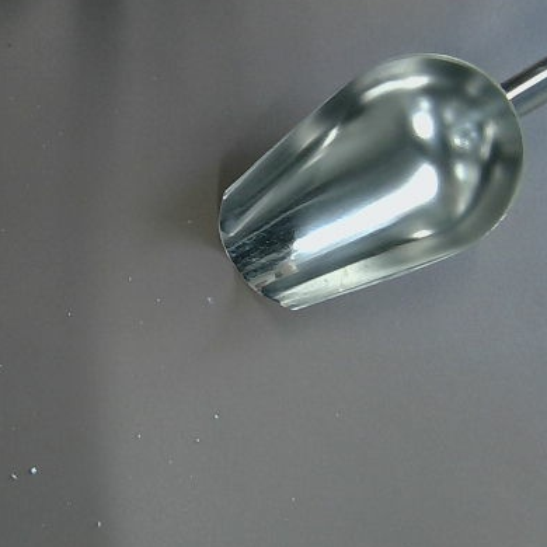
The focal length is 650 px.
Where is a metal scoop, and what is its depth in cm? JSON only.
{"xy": [373, 185], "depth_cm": 32.2}
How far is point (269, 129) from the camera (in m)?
0.343
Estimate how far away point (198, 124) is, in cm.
34.3
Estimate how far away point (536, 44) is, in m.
0.343
